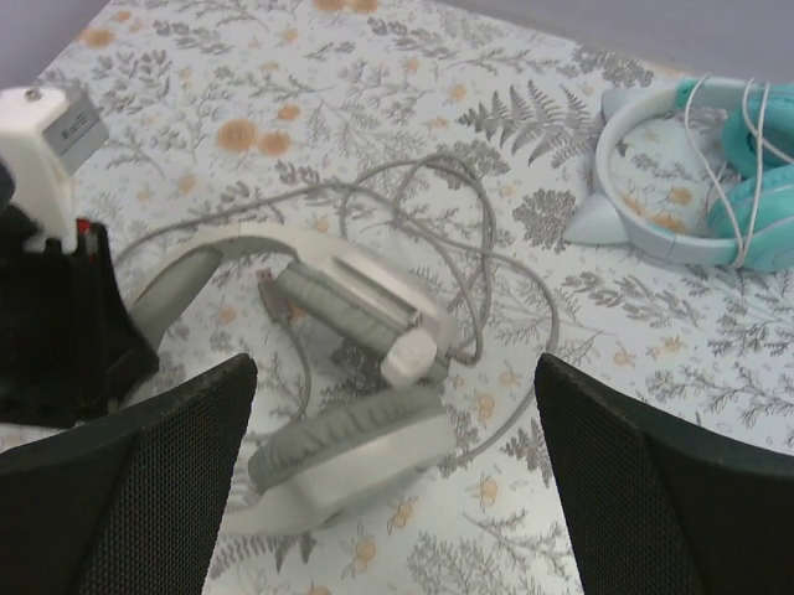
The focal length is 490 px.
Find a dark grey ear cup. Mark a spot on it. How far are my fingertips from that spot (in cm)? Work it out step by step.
Where the fingertips would meet: at (392, 365), depth ≈ 14.9 cm
Dark grey ear cup: at (313, 440), depth ≈ 23.8 cm
Forward = object depth - fingertip depth = 23.8 - 14.9 = 8.9 cm
Right of the fingertips ≈ -4.0 cm
Down from the fingertips ≈ 4.8 cm
Straight-line distance = sqrt(forward^2 + right^2 + down^2) = sqrt(8.9^2 + (-4.0)^2 + 4.8^2) = 10.9 cm
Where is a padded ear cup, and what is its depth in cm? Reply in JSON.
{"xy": [307, 288], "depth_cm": 27.8}
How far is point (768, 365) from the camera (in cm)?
36.1
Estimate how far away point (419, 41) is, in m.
0.502
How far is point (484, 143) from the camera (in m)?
0.450
